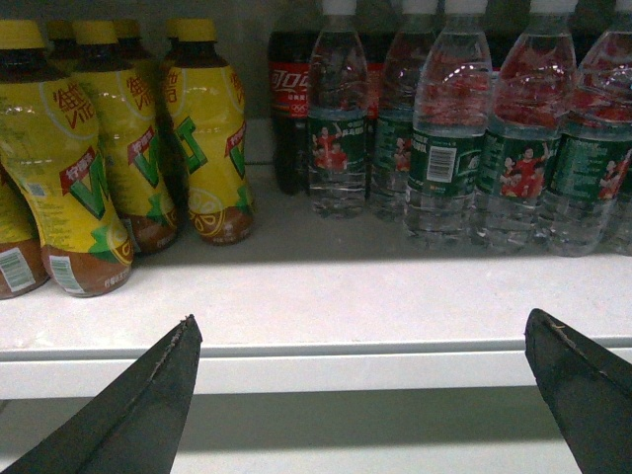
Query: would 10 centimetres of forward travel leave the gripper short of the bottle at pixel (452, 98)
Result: Yes
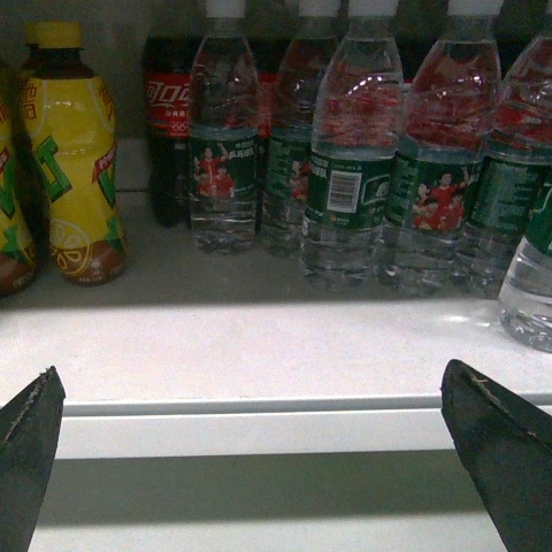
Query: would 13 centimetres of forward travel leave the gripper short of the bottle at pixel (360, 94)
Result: Yes
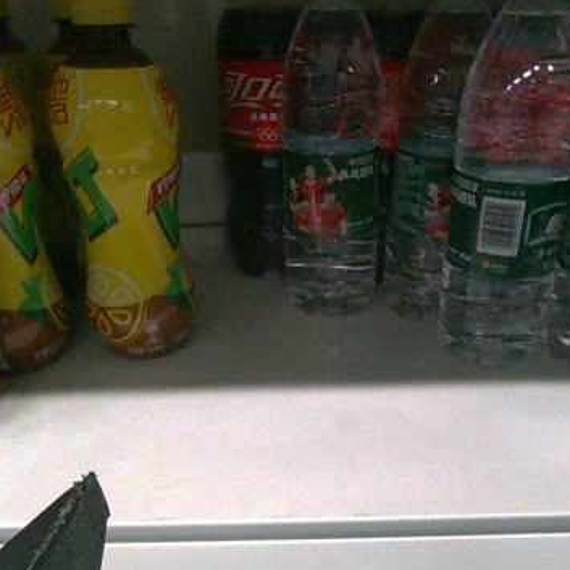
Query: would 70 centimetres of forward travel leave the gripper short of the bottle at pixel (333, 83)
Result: No
